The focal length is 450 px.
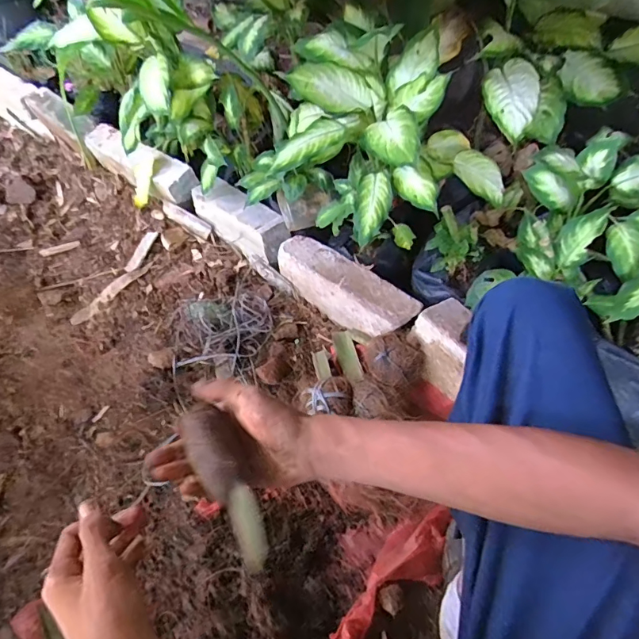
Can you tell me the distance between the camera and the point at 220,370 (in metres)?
0.879

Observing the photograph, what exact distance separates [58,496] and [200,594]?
312 millimetres

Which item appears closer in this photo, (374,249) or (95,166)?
(374,249)

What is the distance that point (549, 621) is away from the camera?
0.358 m

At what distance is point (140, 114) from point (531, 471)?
0.921m

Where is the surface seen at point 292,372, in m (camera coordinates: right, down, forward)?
(-0.051, 0.101, 0.867)

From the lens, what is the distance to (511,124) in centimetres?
65.9

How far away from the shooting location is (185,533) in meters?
0.689

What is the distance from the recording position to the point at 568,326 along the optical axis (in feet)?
1.329

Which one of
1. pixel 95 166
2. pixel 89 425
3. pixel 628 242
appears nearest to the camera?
pixel 628 242

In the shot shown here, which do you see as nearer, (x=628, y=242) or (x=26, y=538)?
(x=628, y=242)

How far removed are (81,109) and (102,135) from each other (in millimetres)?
81

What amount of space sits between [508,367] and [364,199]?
39.6 centimetres

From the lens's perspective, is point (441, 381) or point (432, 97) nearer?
point (432, 97)

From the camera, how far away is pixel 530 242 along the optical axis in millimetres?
732

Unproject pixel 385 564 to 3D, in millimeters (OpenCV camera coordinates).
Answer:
(95, 352, 649)

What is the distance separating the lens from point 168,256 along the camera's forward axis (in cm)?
104.5

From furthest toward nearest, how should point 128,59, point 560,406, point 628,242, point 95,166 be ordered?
point 95,166 > point 128,59 > point 628,242 > point 560,406

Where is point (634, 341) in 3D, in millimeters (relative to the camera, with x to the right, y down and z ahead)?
(556, 38, 798)

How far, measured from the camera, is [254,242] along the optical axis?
37.62 inches

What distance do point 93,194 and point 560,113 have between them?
3.603 ft

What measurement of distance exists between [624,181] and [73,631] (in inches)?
29.84

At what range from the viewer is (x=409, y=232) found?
0.809 meters
